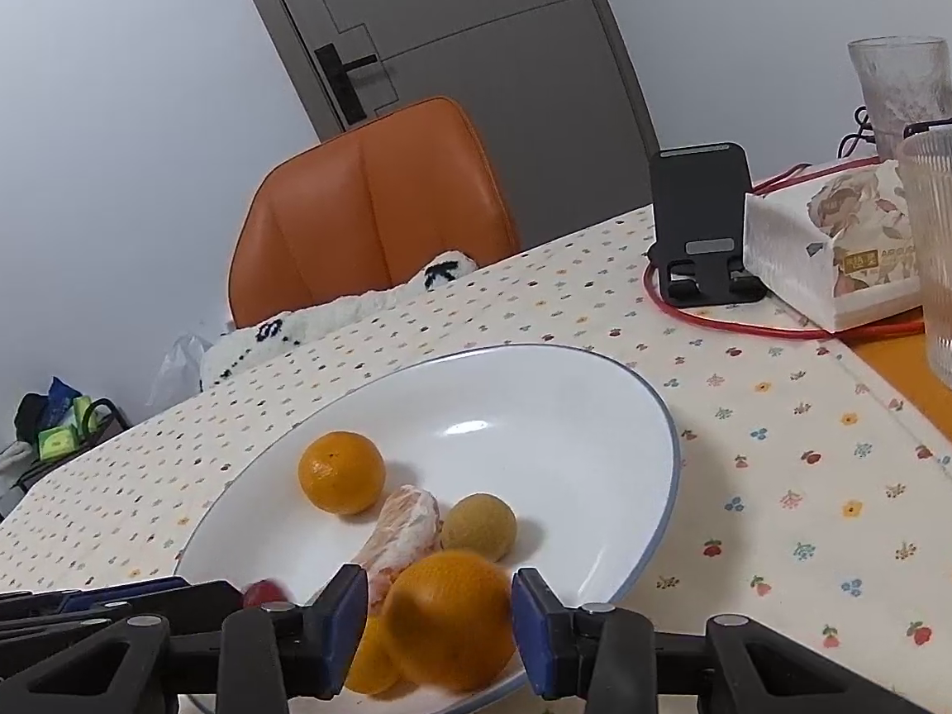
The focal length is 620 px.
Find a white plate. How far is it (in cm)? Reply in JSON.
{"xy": [554, 430], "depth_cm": 25.7}
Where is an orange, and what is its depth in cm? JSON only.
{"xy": [343, 471], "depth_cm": 26.7}
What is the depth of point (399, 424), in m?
0.30
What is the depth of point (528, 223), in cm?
167.2
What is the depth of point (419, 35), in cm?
138.9
